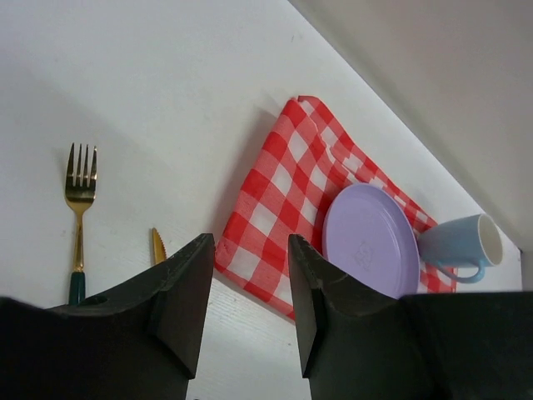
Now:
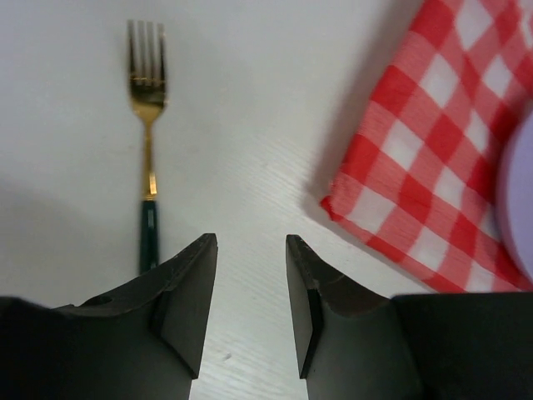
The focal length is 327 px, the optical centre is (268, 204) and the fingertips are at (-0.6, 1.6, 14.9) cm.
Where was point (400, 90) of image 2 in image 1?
[259, 184]
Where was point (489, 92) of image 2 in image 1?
[314, 186]
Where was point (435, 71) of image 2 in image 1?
[280, 173]
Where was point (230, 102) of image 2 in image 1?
[142, 197]
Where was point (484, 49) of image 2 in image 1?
[307, 162]
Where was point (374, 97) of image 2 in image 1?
[243, 188]
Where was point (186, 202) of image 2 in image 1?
[108, 271]
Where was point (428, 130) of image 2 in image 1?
[279, 209]
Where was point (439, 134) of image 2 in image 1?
[285, 212]
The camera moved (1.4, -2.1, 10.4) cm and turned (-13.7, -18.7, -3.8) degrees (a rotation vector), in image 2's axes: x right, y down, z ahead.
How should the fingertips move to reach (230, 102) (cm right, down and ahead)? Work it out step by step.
In image 1: (142, 197)
Lens distortion: small
With the camera's turn undone = (142, 197) rotated by (13.7, 18.7, 3.8) degrees = (256, 115)
Parallax in x = 256 − 230 = 26 px
Pixels from centre = 256 − 268 = -12 px
Depth = (focal length × move right − pixels from centre × move ahead) ÷ parallax = (327 × 1.4 − (-12) × 10.4) ÷ 26 = (457.8 − (-124.8)) ÷ 26 = 582.6 ÷ 26 = 22.4 cm
Right of the camera = (x − centre x) × depth ÷ focal length = (230 − 268) × 22.4 ÷ 327 = -2.6 cm
Down from the camera = (y − centre y) × depth ÷ focal length = (102 − 204) × 22.4 ÷ 327 = -7.0 cm
From the fingertips = (right, down, depth) − fingertips = (-2.6, -7.0, 22.4) − (-0.6, 1.6, 14.9) = (-2.0, -8.6, 7.5) cm
Would the fingertips close on that exact spot? no
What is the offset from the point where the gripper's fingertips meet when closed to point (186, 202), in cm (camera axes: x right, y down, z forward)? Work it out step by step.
In image 1: (108, 271)
Lens distortion: small
With the camera's turn undone = (108, 271) rotated by (13.7, 18.7, 3.8) degrees = (226, 183)
Parallax in x = 226 − 186 = 40 px
Pixels from centre = 226 − 268 = -42 px
Depth = (focal length × move right − pixels from centre × move ahead) ÷ parallax = (327 × 1.4 − (-42) × 10.4) ÷ 40 = (457.8 − (-436.8)) ÷ 40 = 894.6 ÷ 40 = 22.4 cm
Right of the camera = (x − centre x) × depth ÷ focal length = (186 − 268) × 22.4 ÷ 327 = -5.6 cm
Down from the camera = (y − centre y) × depth ÷ focal length = (202 − 204) × 22.4 ÷ 327 = -0.1 cm
From the fingertips = (right, down, depth) − fingertips = (-5.6, -0.1, 22.4) − (-0.6, 1.6, 14.9) = (-5.0, -1.7, 7.5) cm
Would the fingertips close on that exact spot? no
